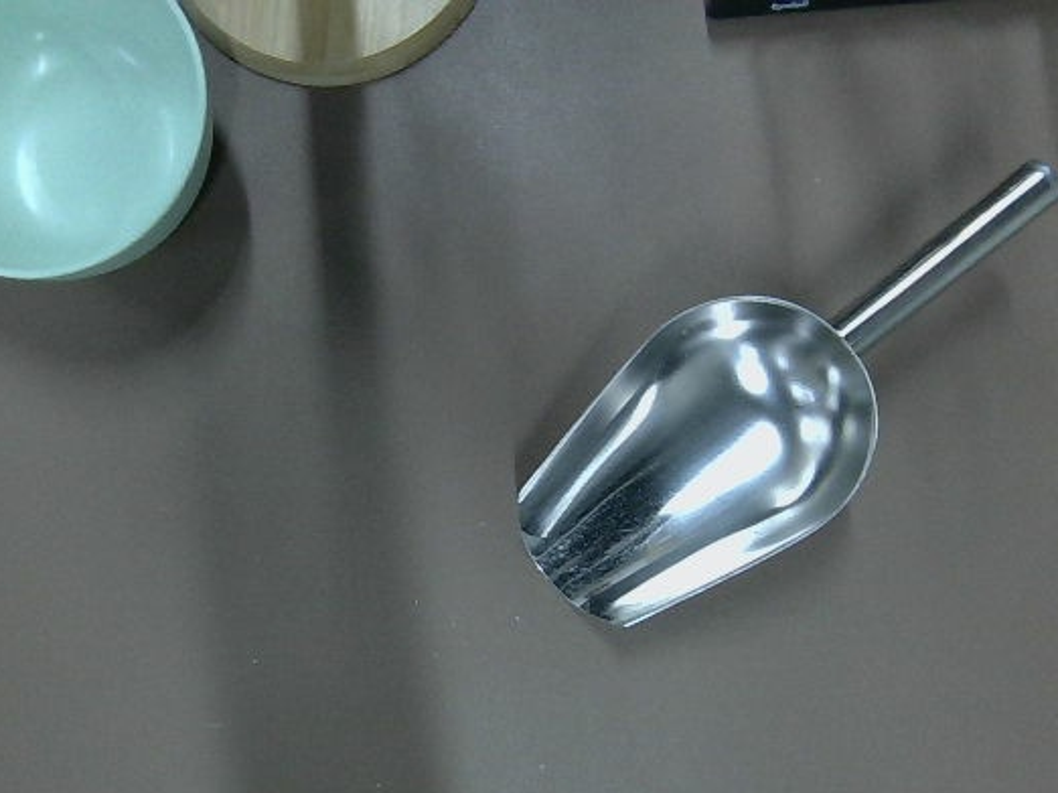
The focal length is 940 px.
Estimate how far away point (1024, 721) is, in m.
0.383
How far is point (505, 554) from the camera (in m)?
0.398
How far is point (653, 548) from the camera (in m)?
0.374
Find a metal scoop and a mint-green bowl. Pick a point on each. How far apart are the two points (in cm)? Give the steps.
Metal scoop: pixel (728, 441), depth ≈ 36.7 cm
Mint-green bowl: pixel (39, 130), depth ≈ 40.4 cm
Difference across the image ≈ 31.8 cm
Depth difference = 40.4 − 36.7 = 3.7 cm
Total distance = √(difference across the image² + depth difference²) = √(31.8² + 3.7²) = 32.0 cm
